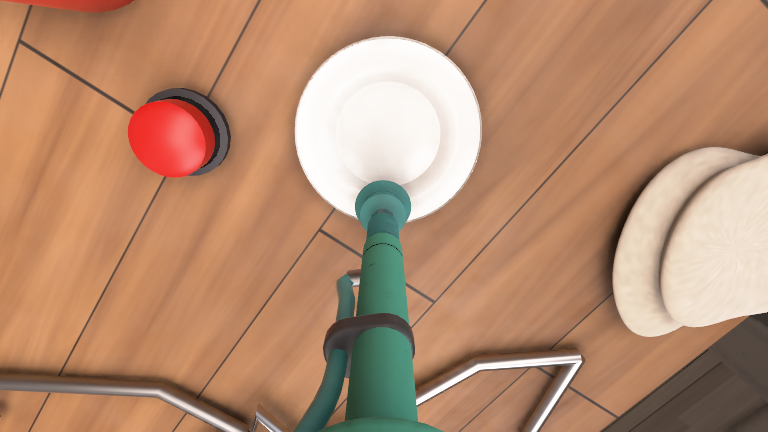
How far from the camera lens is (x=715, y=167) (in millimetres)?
243

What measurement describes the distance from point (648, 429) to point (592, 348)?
150.7 centimetres

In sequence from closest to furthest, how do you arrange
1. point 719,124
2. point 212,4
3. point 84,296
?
point 212,4 < point 719,124 < point 84,296

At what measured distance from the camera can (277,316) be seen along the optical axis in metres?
0.295

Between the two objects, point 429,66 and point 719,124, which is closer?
point 429,66

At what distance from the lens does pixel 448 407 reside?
33.0 centimetres

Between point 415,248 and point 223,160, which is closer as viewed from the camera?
point 223,160

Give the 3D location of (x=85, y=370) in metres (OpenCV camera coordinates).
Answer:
(-0.237, 0.123, 0.314)

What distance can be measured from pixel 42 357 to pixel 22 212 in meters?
0.125

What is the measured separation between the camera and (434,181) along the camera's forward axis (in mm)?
244

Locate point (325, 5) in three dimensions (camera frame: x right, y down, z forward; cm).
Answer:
(-3.2, -11.5, 21.7)

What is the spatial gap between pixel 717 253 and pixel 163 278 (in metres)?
0.365

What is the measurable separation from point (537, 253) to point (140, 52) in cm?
27.8

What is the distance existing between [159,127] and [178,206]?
0.219 ft

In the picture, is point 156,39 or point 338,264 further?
point 338,264

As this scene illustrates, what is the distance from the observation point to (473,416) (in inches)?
13.17

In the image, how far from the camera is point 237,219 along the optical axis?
26.5 cm

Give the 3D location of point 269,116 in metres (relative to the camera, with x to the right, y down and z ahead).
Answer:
(-0.069, -0.060, 0.240)

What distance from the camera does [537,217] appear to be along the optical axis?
26.5cm

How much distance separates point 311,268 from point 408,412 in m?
0.197

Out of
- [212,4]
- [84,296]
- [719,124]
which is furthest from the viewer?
[84,296]

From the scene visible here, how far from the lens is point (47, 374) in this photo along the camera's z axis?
0.316m

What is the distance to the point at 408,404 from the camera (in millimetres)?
94
